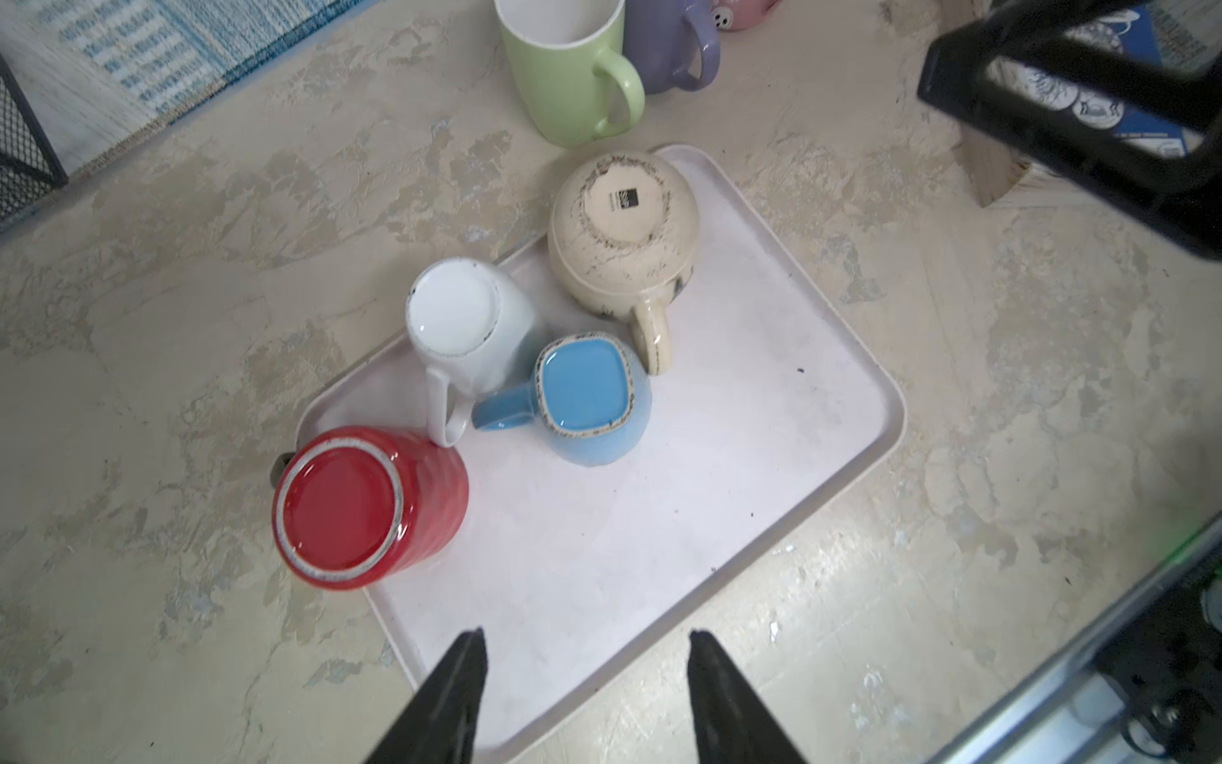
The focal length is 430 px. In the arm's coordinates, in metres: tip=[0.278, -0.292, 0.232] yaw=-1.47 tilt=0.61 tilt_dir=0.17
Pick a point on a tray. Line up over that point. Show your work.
Tray: at (760, 424)
Going straight down, the gripper lands at: (604, 490)
Error right in the image: about 0.112 m
Error up in the image: about 0.044 m
Image right, in the arm's axes = (cos(yaw), sin(yaw)) = (cos(-1.47), sin(-1.47)) = (0.101, -0.995)
Image up, in the arm's axes = (-sin(yaw), cos(yaw)) = (0.995, 0.101)
Move = error right * image right + error up * image up = 0.112 * (0.101, -0.995) + 0.044 * (0.995, 0.101) = (0.055, -0.107) m
New position = tip + move = (0.278, -0.292) + (0.055, -0.107) = (0.333, -0.399) m
Length of the move = sqrt(0.055^2 + (-0.107)^2) = 0.120 m
Already lined up (within 0.02 m)? 0.120 >= 0.02, so no
